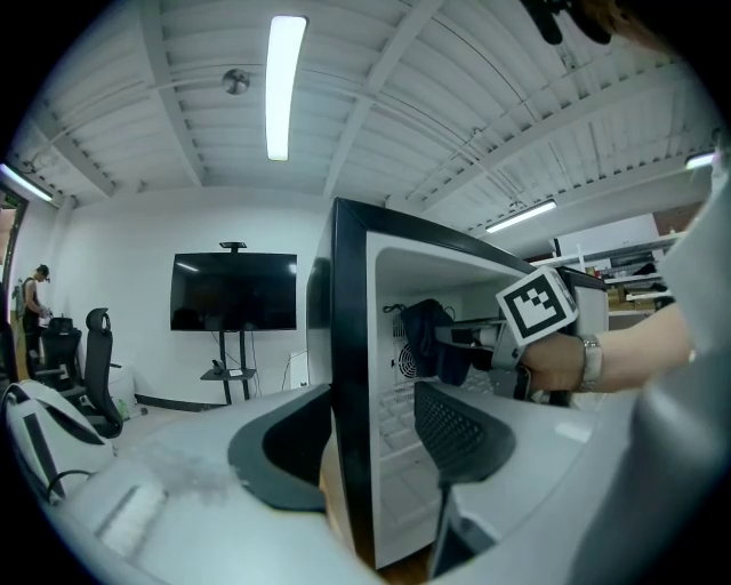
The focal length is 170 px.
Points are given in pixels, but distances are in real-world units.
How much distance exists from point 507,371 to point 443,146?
2289mm

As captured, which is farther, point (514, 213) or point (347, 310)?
point (514, 213)

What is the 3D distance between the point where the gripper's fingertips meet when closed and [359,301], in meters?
0.054

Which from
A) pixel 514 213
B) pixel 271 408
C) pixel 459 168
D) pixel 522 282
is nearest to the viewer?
pixel 271 408

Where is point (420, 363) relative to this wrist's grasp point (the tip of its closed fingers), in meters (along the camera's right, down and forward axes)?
(0.074, 0.057, 0.162)

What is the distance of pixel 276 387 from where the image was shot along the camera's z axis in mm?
1674

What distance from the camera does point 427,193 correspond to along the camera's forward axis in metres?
2.347

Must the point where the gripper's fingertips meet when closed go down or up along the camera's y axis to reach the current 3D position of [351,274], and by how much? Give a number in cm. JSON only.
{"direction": "up", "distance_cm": 6.7}

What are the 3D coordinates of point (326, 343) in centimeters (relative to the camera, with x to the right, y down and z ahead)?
(-2.8, 2.8, 10.1)

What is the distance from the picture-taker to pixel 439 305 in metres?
0.281

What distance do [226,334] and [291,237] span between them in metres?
1.354

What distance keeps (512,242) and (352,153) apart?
361.3 cm

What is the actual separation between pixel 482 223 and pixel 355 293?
3949 millimetres

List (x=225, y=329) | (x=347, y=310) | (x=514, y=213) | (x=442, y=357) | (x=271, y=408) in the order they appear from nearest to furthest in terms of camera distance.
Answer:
(x=271, y=408) → (x=347, y=310) → (x=442, y=357) → (x=225, y=329) → (x=514, y=213)

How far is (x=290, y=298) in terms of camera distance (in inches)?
58.78

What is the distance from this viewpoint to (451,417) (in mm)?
61

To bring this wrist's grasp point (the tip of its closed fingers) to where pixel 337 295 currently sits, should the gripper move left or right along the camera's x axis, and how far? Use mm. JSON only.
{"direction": "left", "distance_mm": 28}

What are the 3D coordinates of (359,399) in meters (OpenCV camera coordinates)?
(-0.008, 0.063, 0.097)

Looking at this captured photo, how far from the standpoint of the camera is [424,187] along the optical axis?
2224 millimetres

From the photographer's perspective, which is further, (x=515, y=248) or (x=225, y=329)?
(x=515, y=248)

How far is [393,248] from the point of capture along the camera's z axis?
0.120 metres

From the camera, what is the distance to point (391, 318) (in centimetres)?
34.9

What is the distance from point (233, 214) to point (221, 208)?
21.4cm

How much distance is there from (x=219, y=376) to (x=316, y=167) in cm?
246.5

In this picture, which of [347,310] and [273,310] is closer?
[347,310]

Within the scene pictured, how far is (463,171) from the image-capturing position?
1787 mm

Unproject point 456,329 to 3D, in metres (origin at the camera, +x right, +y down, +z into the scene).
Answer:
(0.120, 0.046, 0.229)
